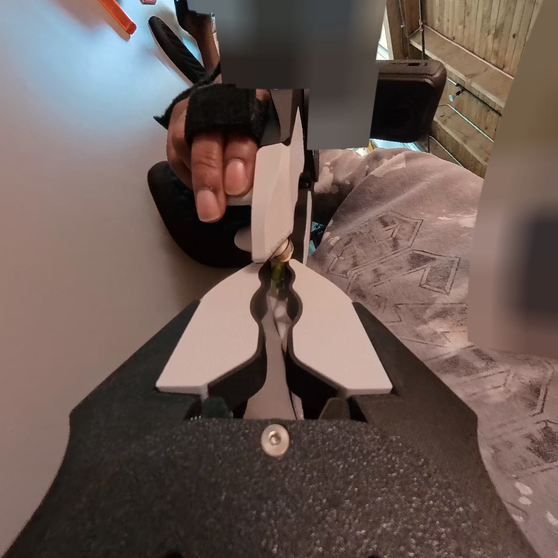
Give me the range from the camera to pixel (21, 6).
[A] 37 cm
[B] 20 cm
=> [B]
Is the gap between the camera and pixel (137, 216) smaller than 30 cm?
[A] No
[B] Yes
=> [B]
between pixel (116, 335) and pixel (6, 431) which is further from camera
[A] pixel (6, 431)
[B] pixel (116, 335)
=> [B]
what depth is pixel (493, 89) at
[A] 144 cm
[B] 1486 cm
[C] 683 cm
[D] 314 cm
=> [D]
